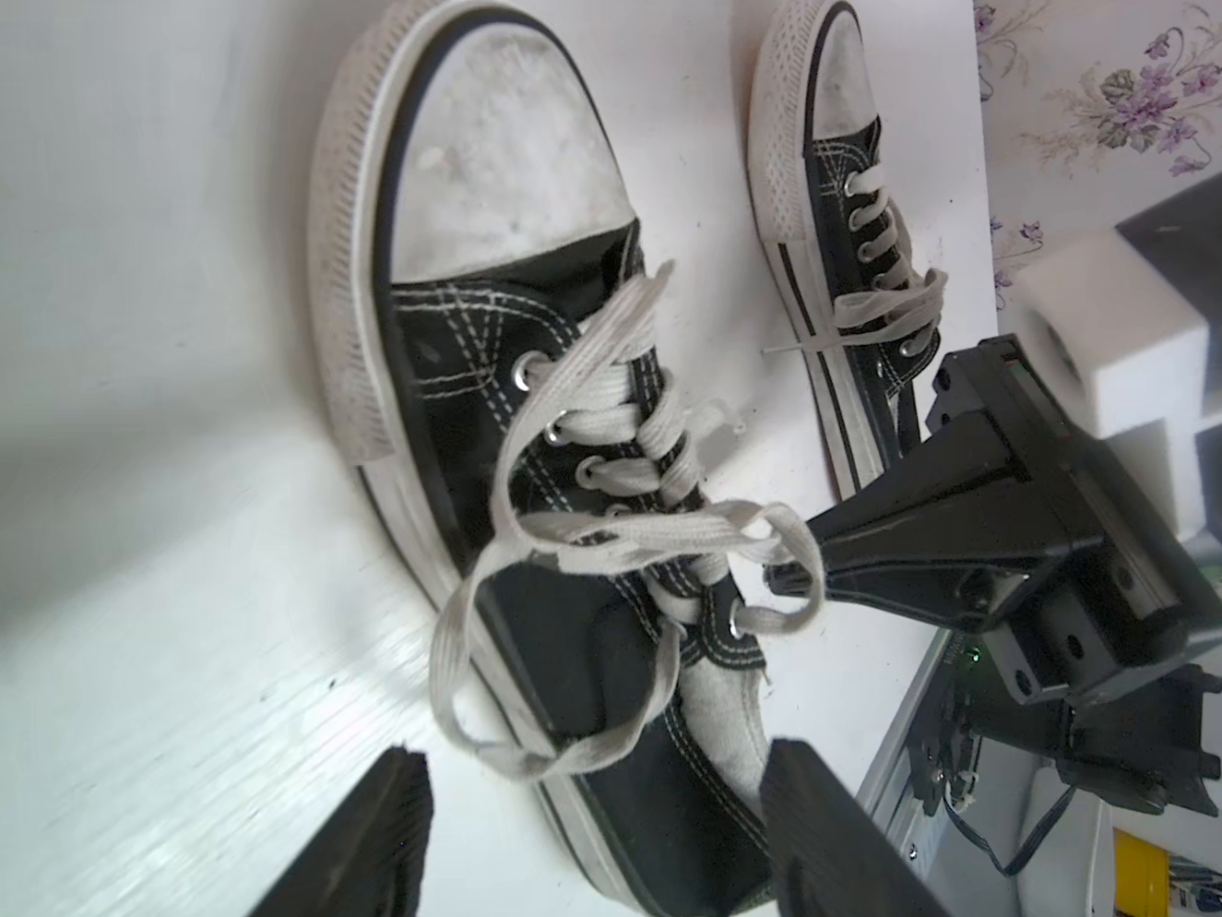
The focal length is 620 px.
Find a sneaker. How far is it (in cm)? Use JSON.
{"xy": [517, 430], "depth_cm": 13.6}
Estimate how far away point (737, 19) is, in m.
0.262
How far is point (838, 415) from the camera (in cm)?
31.0
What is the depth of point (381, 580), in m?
0.154
